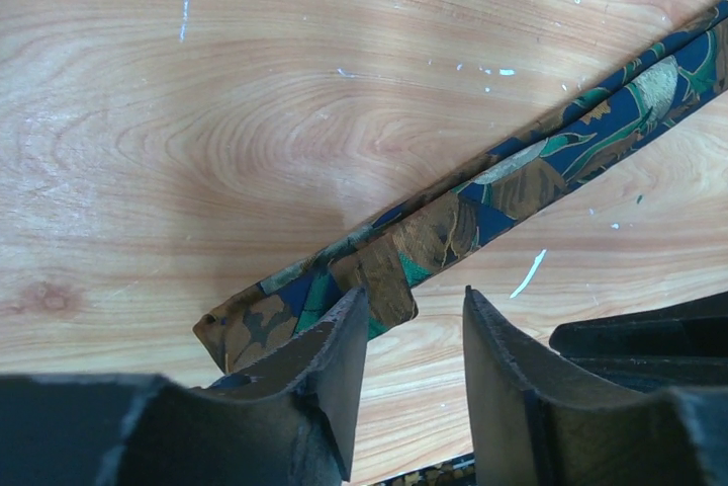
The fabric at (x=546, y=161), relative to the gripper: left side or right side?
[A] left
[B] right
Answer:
[B] right
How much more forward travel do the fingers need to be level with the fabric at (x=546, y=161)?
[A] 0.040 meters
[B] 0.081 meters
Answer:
[B] 0.081 meters
